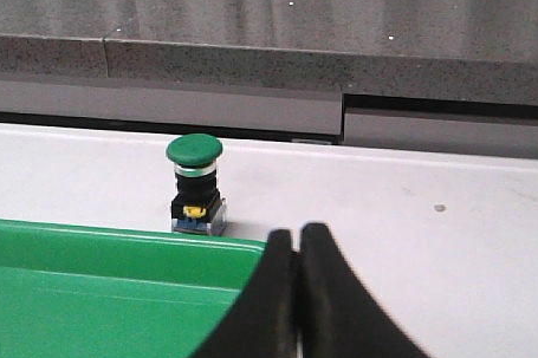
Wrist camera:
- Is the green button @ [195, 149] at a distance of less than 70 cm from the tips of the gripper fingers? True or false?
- true
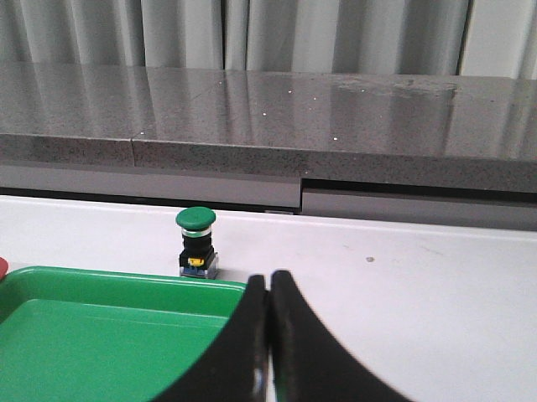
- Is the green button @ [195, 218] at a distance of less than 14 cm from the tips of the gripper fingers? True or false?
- false
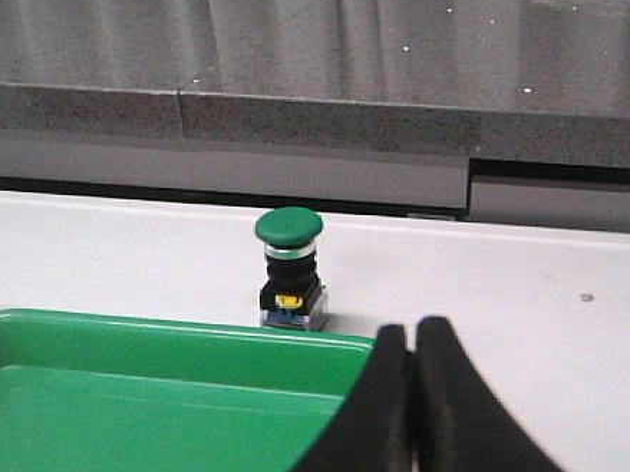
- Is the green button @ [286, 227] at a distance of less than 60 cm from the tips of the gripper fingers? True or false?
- true
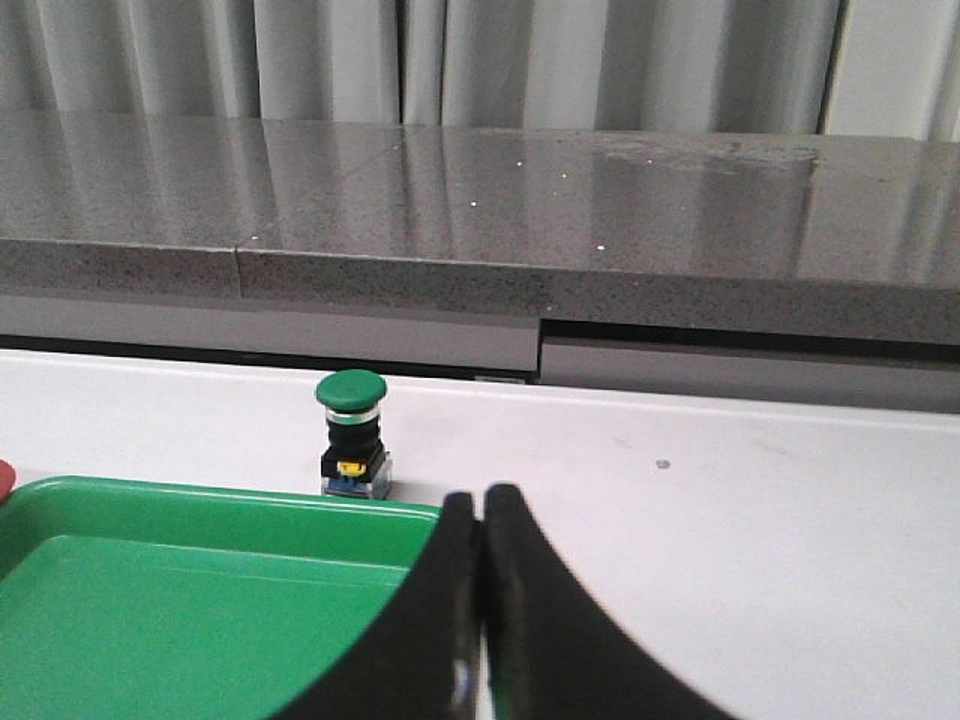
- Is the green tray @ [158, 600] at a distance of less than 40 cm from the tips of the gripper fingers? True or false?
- true
